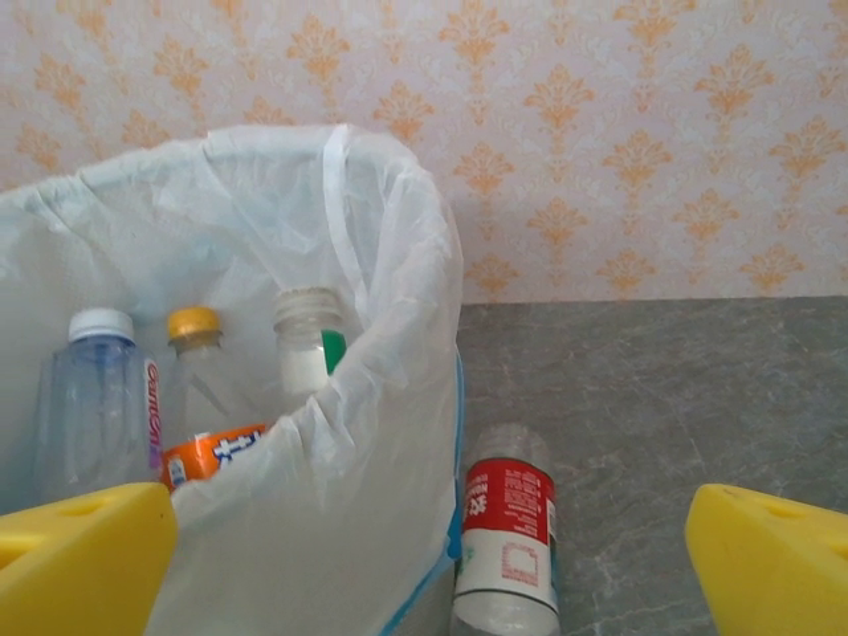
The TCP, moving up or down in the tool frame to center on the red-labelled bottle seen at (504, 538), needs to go 0.19 meters down.
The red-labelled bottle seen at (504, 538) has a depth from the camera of 0.31 meters.
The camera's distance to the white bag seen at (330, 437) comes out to 0.12 meters.
